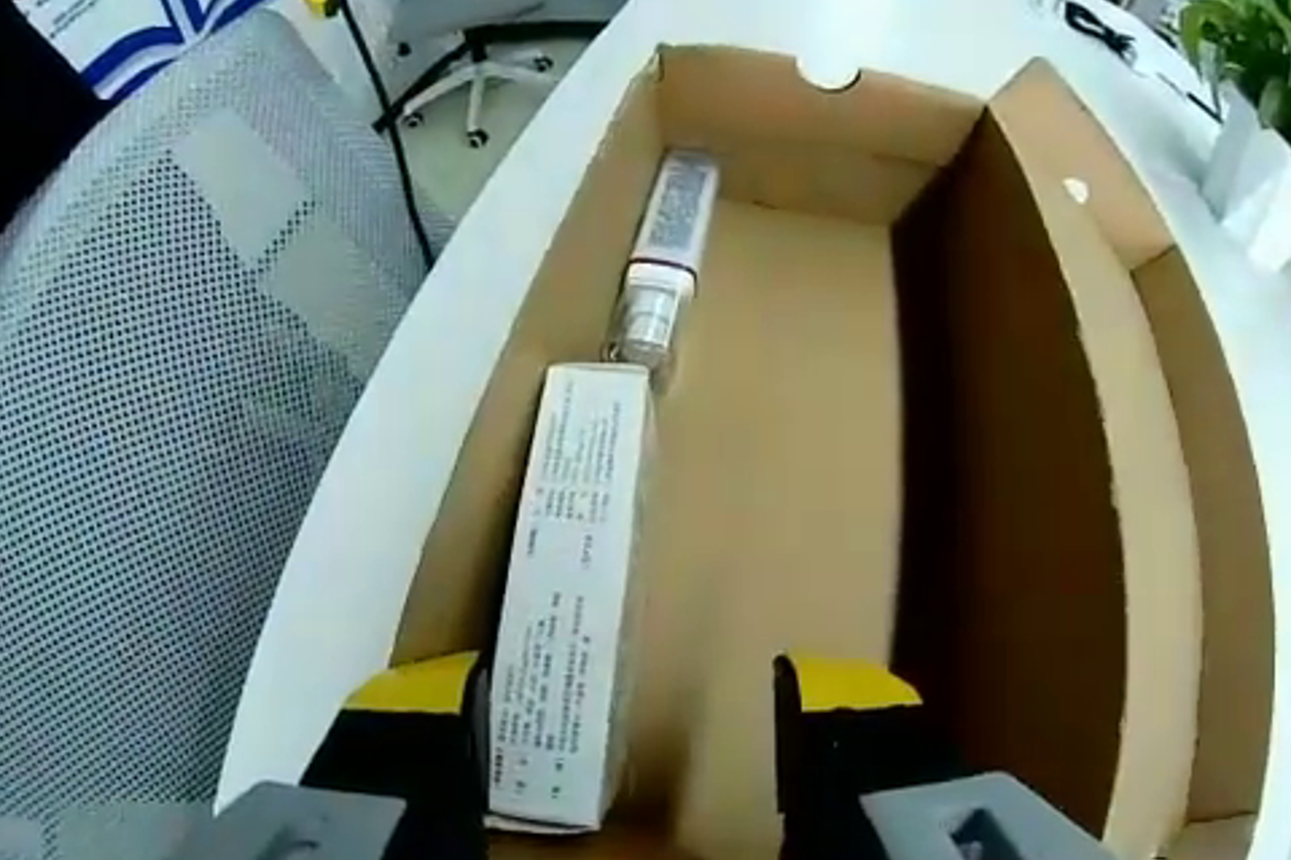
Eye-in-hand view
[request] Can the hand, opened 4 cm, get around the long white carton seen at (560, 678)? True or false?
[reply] true
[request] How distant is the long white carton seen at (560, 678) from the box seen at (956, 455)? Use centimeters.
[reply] distance from the box seen at (956, 455) to the long white carton seen at (560, 678) is roughly 16.6 cm
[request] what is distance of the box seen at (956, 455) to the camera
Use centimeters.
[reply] The range from the camera to the box seen at (956, 455) is 19.2 cm.
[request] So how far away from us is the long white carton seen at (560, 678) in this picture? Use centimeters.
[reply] The long white carton seen at (560, 678) has a depth from the camera of 11.4 cm.
